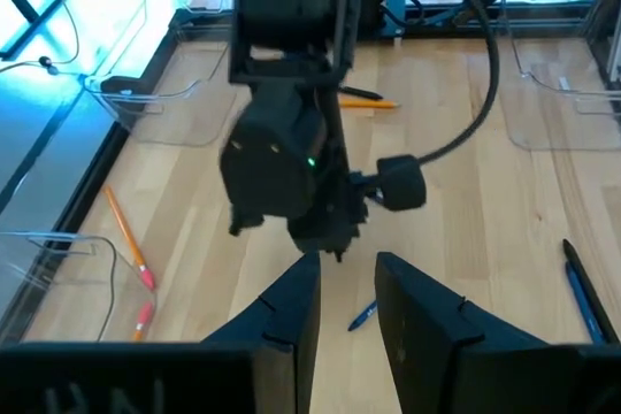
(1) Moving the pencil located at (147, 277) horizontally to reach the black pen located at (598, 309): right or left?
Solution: Right.
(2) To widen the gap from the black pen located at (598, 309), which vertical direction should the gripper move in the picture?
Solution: Up.
